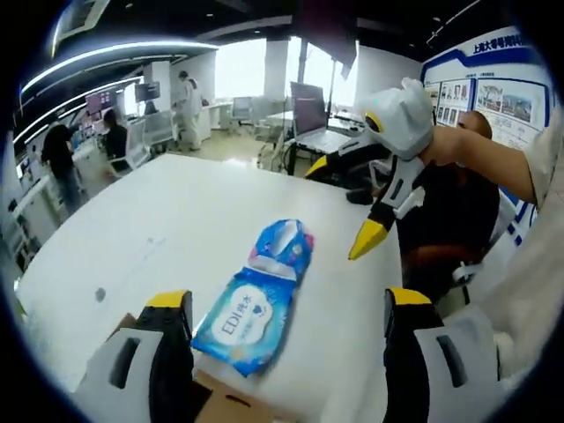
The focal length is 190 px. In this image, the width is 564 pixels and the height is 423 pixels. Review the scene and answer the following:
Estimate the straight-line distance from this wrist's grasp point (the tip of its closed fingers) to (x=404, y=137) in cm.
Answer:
17.3

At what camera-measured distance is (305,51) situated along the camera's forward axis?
0.60 m

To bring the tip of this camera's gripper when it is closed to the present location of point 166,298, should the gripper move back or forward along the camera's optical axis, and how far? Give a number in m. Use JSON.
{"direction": "back", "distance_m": 0.044}

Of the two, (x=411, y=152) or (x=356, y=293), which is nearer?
(x=411, y=152)

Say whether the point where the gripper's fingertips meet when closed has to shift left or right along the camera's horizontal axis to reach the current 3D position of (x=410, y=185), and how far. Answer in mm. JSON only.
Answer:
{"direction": "right", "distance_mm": 134}

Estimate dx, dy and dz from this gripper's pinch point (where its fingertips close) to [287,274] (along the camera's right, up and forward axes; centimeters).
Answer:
(0.1, -6.4, 19.3)

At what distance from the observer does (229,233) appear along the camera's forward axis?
1.431 feet

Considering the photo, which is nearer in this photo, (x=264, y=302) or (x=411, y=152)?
(x=411, y=152)

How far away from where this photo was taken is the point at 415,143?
0.488 feet

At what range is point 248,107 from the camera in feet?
12.78

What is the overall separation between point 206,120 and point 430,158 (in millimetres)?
4200

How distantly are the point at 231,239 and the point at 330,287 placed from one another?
247 mm

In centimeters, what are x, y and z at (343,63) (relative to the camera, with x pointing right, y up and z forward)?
(28.1, 75.4, 71.5)

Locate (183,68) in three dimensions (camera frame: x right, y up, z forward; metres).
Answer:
(-3.245, 4.367, 3.803)

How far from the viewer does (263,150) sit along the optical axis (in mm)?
3105

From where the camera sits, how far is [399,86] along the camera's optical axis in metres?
2.92

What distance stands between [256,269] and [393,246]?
0.35 metres

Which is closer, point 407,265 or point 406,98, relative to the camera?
point 406,98

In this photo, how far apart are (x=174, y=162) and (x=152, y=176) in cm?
15.6

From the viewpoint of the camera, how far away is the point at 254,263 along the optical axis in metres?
0.32

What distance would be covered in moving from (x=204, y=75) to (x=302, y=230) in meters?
5.80

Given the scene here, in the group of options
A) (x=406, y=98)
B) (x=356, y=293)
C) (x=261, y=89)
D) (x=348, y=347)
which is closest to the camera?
(x=406, y=98)

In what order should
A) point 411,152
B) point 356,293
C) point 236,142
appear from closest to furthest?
1. point 411,152
2. point 356,293
3. point 236,142

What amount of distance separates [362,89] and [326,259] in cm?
419.0

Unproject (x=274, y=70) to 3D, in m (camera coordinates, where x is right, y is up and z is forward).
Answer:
(-0.354, 3.464, 3.670)

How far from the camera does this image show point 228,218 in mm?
484

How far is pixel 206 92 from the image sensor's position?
13.202 ft
